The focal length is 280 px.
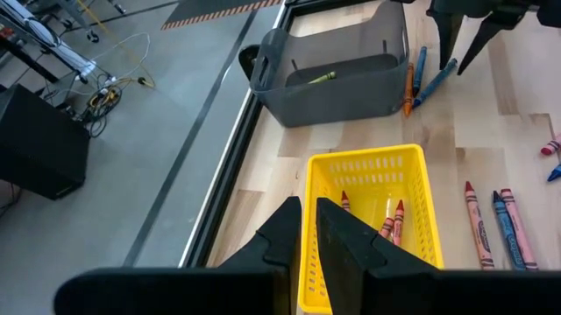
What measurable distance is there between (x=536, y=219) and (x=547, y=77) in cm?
17.8

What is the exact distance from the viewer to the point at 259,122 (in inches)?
17.76

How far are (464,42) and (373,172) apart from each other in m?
0.25

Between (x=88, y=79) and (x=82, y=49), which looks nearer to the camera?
(x=88, y=79)

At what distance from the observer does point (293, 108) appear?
0.39 m

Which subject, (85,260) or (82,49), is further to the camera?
(82,49)

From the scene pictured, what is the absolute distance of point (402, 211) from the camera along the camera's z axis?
29.0 centimetres

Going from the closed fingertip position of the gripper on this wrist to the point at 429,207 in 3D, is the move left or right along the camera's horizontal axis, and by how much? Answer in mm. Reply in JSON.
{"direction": "right", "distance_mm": 113}

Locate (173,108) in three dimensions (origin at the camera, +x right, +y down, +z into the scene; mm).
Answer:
(-806, -379, 2096)

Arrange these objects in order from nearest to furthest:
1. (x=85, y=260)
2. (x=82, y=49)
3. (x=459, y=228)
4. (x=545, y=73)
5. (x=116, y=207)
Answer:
(x=459, y=228) < (x=545, y=73) < (x=85, y=260) < (x=116, y=207) < (x=82, y=49)

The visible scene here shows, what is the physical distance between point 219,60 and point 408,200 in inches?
85.72

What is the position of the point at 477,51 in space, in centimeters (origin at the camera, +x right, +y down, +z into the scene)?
(22.0, -12.4, 31.8)

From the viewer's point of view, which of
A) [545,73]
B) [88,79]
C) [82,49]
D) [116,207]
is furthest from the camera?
[82,49]

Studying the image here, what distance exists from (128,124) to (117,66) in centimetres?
106.0

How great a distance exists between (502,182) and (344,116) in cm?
18.8

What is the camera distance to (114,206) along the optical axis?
1755 millimetres

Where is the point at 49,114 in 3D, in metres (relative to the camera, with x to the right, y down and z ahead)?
(-1.685, -0.332, 2.027)

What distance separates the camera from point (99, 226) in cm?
171.2

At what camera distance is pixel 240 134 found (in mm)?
432

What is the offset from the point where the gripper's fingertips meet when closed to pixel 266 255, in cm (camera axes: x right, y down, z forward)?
(-1.4, 0.2, -4.8)

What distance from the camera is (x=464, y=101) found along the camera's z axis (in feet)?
1.12

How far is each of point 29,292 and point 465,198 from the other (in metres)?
2.25

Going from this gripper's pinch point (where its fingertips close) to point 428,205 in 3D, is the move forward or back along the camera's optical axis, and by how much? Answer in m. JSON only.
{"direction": "forward", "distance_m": 0.129}

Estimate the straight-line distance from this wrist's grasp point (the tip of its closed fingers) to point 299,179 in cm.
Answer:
25.9

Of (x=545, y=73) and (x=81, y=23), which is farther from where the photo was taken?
(x=81, y=23)

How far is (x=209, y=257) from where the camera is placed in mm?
353

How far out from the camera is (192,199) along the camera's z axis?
1.55m
